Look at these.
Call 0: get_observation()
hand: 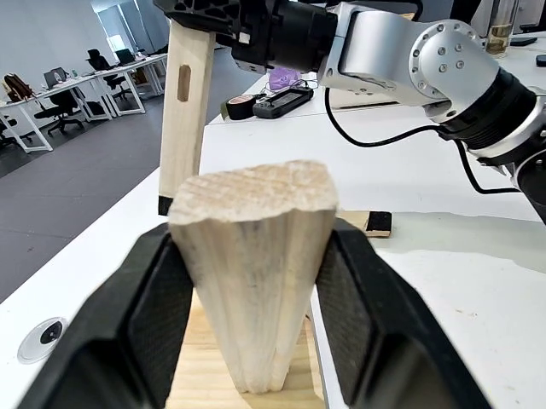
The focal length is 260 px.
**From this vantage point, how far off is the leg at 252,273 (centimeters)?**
7.9

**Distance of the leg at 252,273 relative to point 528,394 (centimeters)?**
21.5

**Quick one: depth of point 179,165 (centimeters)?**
19.7

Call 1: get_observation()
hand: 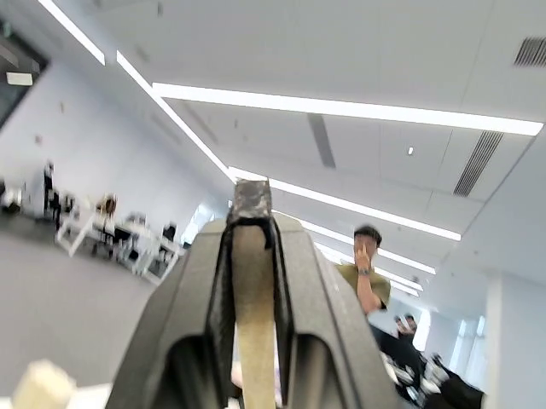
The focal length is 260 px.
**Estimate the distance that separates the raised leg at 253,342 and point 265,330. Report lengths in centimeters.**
0.7

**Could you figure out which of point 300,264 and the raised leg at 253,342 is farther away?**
raised leg at 253,342

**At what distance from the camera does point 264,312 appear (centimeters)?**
8.8

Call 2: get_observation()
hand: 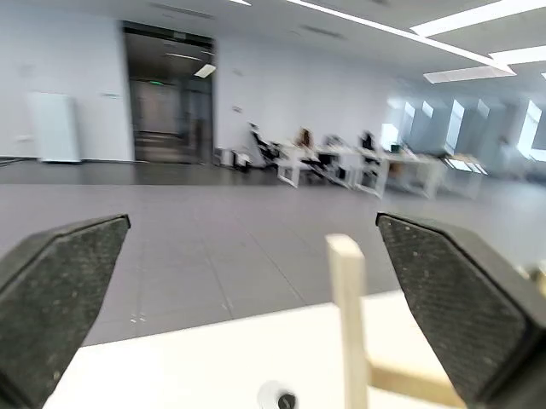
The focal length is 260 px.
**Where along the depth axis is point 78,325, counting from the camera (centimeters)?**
7.5

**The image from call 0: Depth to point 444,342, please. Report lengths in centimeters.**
5.2

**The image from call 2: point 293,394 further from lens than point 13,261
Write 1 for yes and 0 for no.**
1

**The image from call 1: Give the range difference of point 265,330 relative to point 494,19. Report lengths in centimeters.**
-121.0

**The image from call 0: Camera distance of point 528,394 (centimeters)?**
16.2

